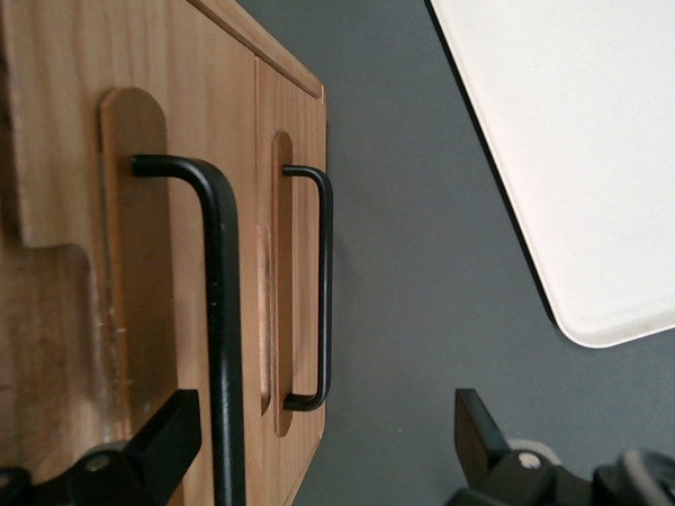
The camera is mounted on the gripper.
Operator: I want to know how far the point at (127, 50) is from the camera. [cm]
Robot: Estimated at 14 cm.
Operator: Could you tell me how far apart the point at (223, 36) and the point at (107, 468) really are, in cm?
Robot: Around 18 cm.
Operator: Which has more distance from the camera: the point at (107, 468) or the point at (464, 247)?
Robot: The point at (464, 247) lies farther out.
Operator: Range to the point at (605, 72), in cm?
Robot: It's roughly 34 cm from the lens.
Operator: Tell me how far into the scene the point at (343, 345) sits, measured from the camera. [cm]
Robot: Maybe 43 cm.
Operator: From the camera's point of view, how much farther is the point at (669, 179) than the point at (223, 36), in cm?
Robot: I'd say 15 cm.
